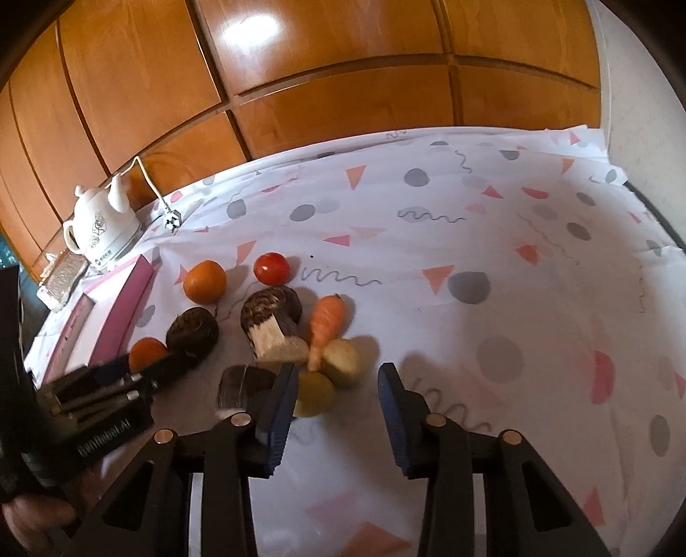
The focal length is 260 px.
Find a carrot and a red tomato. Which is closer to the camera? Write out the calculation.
Carrot: at (327, 318), depth ≈ 16.2 cm
Red tomato: at (272, 269), depth ≈ 20.7 cm
Depths: 16.2 < 20.7
Closer: carrot
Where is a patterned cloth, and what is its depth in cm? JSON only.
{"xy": [501, 265], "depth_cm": 17.2}
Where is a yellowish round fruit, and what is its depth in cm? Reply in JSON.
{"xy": [315, 389], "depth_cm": 12.6}
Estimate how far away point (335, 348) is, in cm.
14.0
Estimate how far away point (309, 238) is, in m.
0.251
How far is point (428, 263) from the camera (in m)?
0.192
